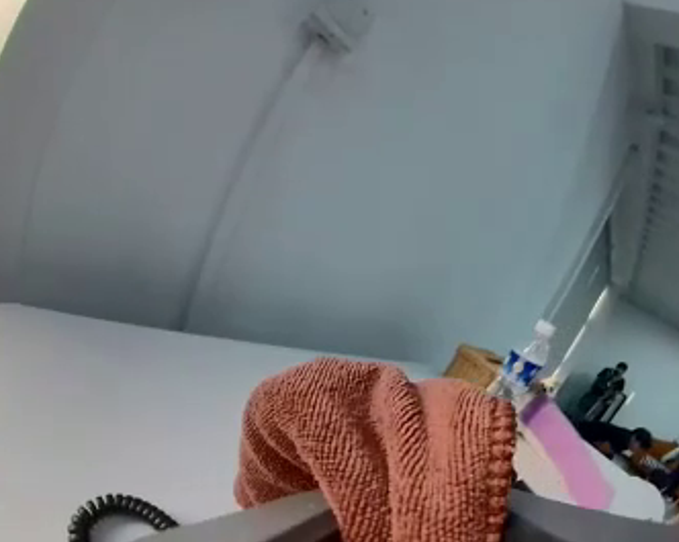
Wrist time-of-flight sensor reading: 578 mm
Operator: How far off is the spot at pixel (530, 146) from whoever took this picture? Report lengths in m.
Robot: ~0.843 m
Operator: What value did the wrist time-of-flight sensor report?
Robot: The wrist time-of-flight sensor reported 578 mm.
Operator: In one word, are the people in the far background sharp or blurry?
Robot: Blurry
Operator: From this vantage point, how far off is the spot at pixel (354, 166)? Report lengths in m.
Robot: ~0.572 m
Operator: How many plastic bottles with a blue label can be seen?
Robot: Just one
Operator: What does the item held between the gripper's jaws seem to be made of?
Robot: It seems to be made of a soft, ribbed towel-like fabric.
Operator: Which of these two is further from the camera: the spot at pixel (655, 399), the cloth at (397, 502)?
Robot: the spot at pixel (655, 399)
